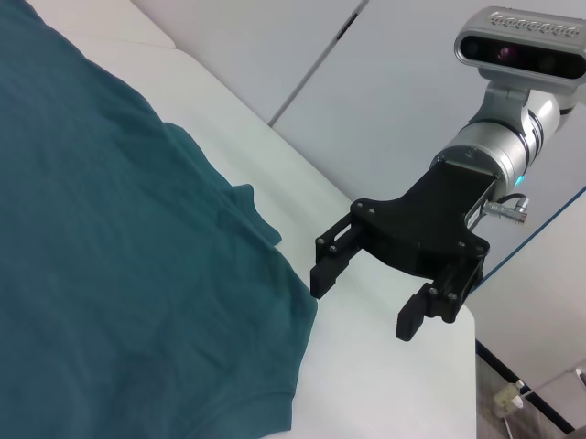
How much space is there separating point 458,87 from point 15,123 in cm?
54.7

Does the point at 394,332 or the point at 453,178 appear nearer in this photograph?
the point at 453,178

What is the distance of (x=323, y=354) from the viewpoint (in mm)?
446

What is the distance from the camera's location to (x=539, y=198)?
0.739 m

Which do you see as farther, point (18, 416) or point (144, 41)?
point (144, 41)

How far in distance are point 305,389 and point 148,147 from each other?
0.244 m

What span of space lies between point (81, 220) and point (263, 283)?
0.155 m

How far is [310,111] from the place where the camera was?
31.91 inches

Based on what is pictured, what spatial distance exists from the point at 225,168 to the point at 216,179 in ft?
0.177

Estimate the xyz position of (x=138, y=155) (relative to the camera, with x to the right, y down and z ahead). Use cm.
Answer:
(-12.5, -5.7, 47.4)

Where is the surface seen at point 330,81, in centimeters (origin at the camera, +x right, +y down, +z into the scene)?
(6.2, -20.0, 79.0)

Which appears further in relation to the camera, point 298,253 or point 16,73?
point 298,253

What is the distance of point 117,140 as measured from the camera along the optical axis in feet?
1.560

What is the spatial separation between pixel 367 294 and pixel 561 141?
33.7 centimetres

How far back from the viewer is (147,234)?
40.6cm

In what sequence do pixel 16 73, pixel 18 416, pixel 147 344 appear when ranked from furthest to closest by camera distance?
1. pixel 16 73
2. pixel 147 344
3. pixel 18 416

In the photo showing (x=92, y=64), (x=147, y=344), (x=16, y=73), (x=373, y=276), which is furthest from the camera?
(x=373, y=276)

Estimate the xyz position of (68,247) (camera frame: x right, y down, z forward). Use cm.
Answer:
(-13.3, 1.5, 34.3)

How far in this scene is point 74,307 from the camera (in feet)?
1.017

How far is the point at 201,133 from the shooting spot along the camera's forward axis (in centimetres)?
63.2

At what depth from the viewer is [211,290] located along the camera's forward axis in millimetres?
407

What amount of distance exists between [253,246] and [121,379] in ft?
0.696

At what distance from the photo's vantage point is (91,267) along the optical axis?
1.124 ft
